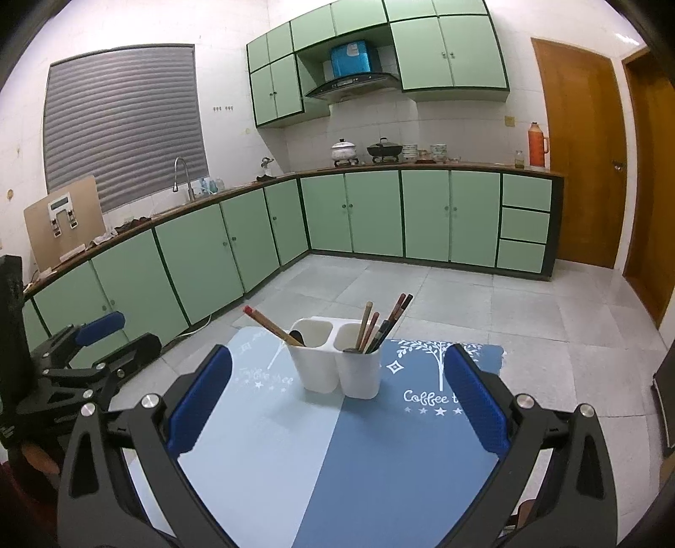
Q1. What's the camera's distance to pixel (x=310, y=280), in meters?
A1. 2.006 m.

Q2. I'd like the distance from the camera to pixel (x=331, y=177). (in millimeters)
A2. 2027 mm.

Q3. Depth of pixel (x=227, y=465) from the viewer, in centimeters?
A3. 30.1 cm.

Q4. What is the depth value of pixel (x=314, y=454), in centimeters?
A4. 32.3 cm.

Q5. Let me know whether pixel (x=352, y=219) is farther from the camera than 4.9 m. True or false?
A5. False.

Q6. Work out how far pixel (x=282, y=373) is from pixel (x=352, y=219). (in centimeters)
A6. 178.1 cm.

